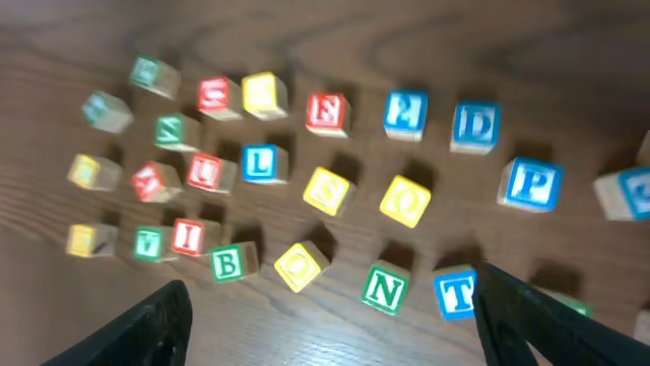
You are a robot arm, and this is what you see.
Considering only the image's vertical axis, the way the blue-faced block at pixel (x=404, y=117) lies from the yellow-lettered cube at pixel (x=407, y=197) is up.
The gripper lines up with the yellow-lettered cube at pixel (x=407, y=197) by moving to the right.
to line up with the gripper, the blue-faced block at pixel (x=404, y=117) should go in the frame to the left.
